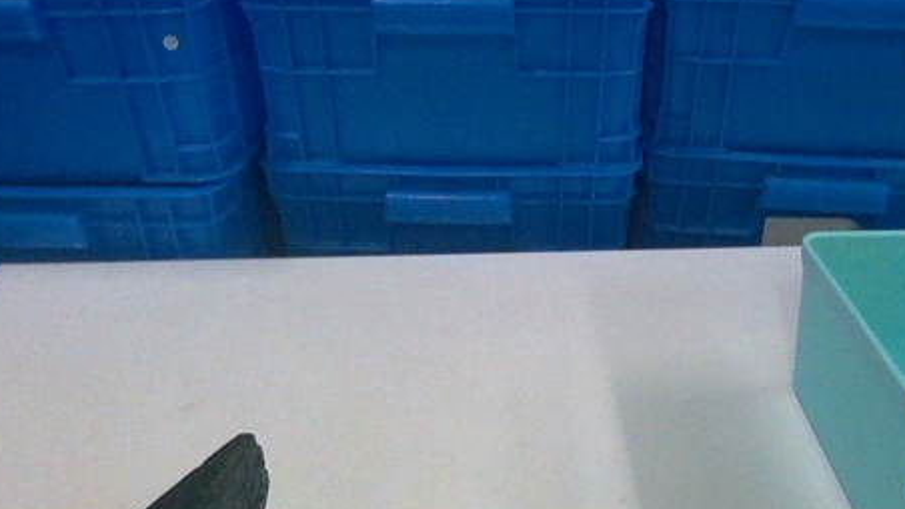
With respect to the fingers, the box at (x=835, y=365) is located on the right.
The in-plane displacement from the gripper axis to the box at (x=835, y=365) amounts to 14.7 centimetres to the right and 18.7 centimetres down.
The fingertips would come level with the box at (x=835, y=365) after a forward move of 25.6 centimetres.
